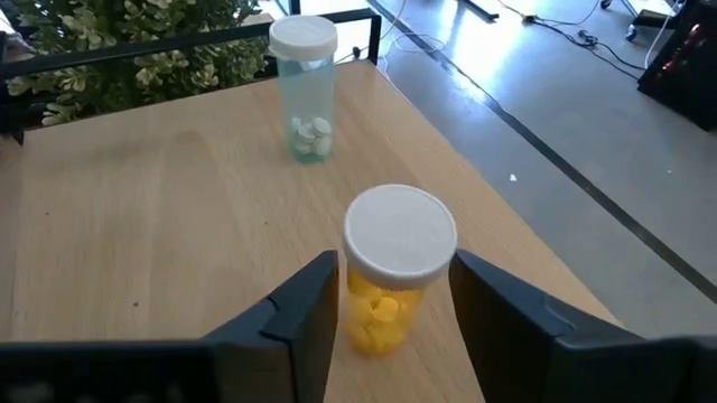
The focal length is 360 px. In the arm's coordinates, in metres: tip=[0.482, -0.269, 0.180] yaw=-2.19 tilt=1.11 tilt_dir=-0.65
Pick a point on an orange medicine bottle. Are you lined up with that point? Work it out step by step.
Orange medicine bottle: at (385, 279)
Where the gripper would land if it went straight down: (401, 263)
Gap right in the image ≈ -0.008 m
Gap up in the image ≈ -0.018 m
Image right, in the arm's axes = (cos(yaw), sin(yaw)) = (cos(-2.19), sin(-2.19)) = (-0.580, -0.814)
Image up, in the arm's axes = (-sin(yaw), cos(yaw)) = (0.814, -0.580)
Move = gap right · image right + gap up · image up = -0.008 · (-0.580, -0.814) + (-0.018) · (0.814, -0.580) = (-0.010, 0.017) m
New position = tip + move = (0.482, -0.269) + (-0.010, 0.017) = (0.472, -0.252) m
Length of the move = √((-0.010)² + 0.017²) = 0.01972 m
Lined up (within 0.02 m)? 0.01972 < 0.02, so yes
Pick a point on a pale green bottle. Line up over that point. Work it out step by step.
Pale green bottle: at (303, 86)
Where the gripper would land if it went straight down: (401, 263)
Gap right in the image ≈ -0.038 m
Gap up in the image ≈ 0.076 m
Image right, in the arm's axes = (cos(yaw), sin(yaw)) = (cos(-2.19), sin(-2.19)) = (-0.580, -0.814)
Image up, in the arm's axes = (-sin(yaw), cos(yaw)) = (0.814, -0.580)
Move = gap right · image right + gap up · image up = -0.038 · (-0.580, -0.814) + 0.076 · (0.814, -0.580) = (0.084, -0.013) m
New position = tip + move = (0.482, -0.269) + (0.084, -0.013) = (0.566, -0.282) m
Length of the move = √(0.084² + (-0.013)²) = 0.085 m
Lined up already (within 0.02 m)? 0.085 ≥ 0.02, so no
